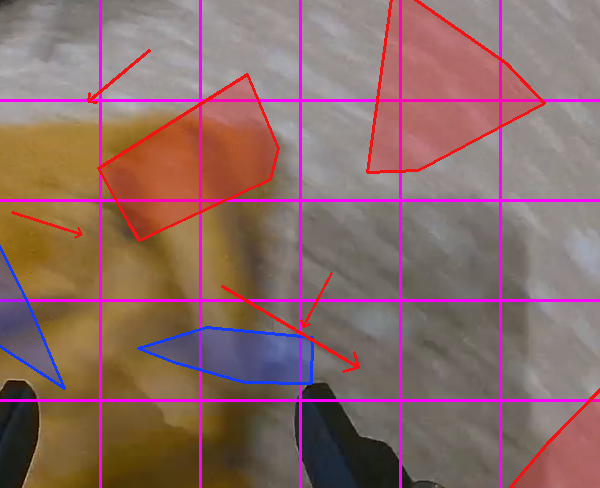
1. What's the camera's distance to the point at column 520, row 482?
~156 millimeters
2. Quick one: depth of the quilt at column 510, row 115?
~245 millimeters
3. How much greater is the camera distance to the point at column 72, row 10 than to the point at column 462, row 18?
~69 millimeters
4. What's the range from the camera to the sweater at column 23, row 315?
~170 millimeters
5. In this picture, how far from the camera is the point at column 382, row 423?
~173 millimeters
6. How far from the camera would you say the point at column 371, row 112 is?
~256 millimeters
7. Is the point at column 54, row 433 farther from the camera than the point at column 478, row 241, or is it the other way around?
the point at column 478, row 241
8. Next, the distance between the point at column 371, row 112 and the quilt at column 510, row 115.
~74 millimeters
